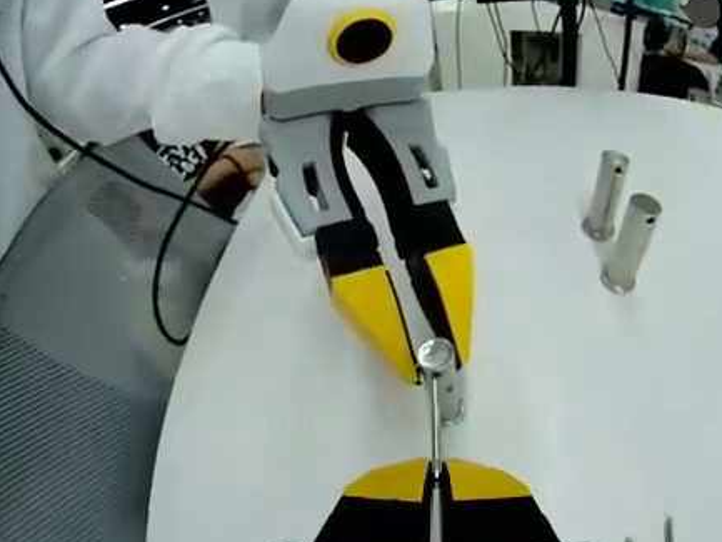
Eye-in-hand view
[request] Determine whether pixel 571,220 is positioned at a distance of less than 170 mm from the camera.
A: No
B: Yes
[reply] A
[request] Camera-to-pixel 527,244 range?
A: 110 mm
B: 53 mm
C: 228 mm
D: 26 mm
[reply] C
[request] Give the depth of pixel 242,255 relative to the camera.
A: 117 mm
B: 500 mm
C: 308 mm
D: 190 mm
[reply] C
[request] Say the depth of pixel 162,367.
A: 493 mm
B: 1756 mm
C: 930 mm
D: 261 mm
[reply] D
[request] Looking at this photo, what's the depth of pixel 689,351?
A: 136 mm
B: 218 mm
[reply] A
